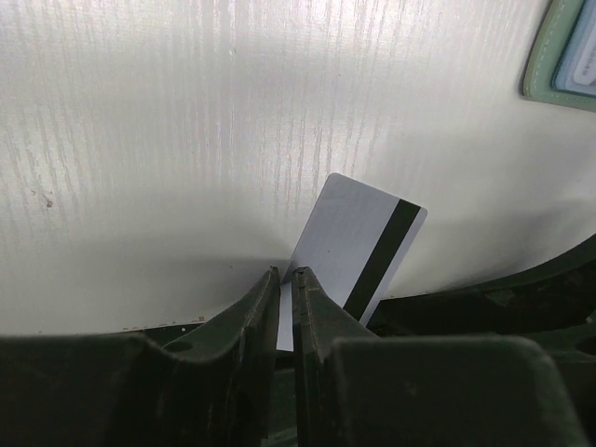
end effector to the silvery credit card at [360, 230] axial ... 0.7 inches
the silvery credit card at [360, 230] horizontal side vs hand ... Right
